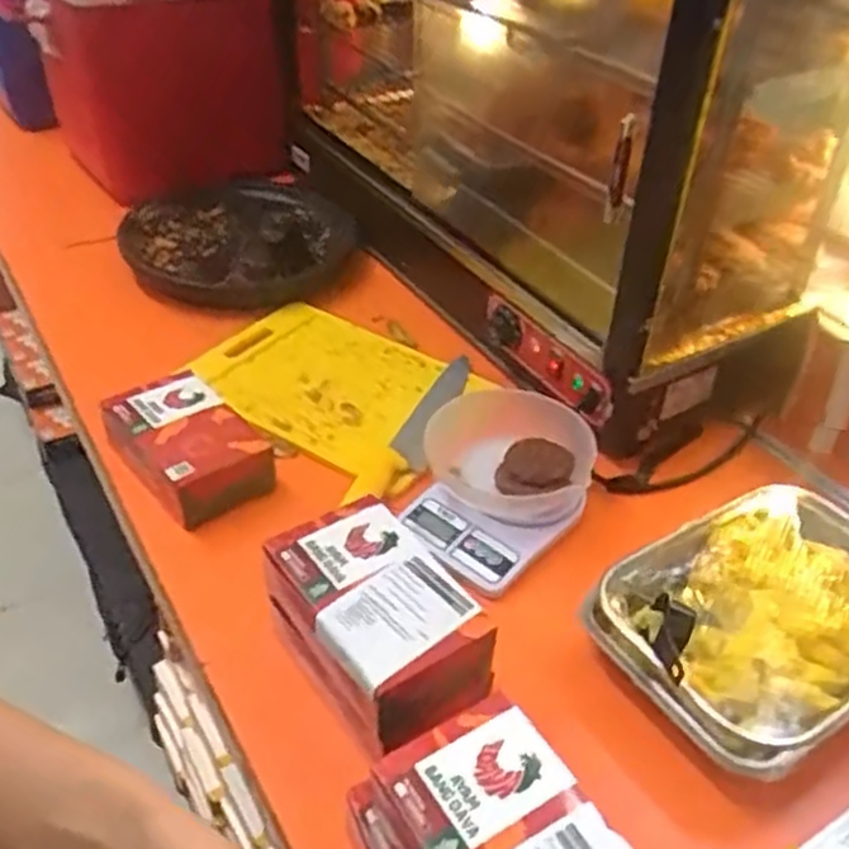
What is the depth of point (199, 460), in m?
0.88
